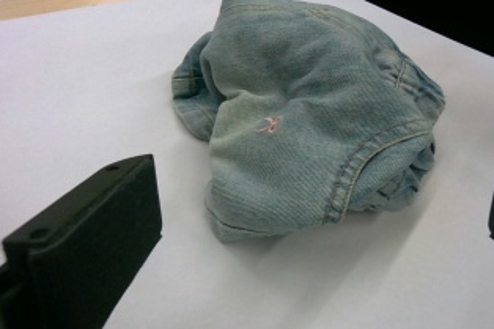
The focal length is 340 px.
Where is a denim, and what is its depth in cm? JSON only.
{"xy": [312, 104], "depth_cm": 19.8}
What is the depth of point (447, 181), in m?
0.30
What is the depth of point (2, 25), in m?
0.35
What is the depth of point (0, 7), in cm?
41.8
